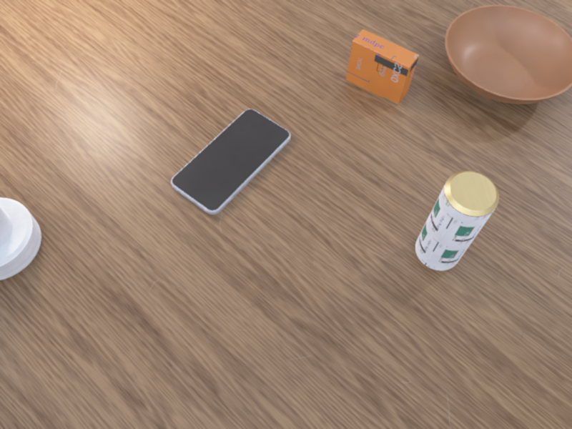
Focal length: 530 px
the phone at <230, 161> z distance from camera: 68.7 cm
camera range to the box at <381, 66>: 71.6 cm
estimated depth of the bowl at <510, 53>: 80.3 cm
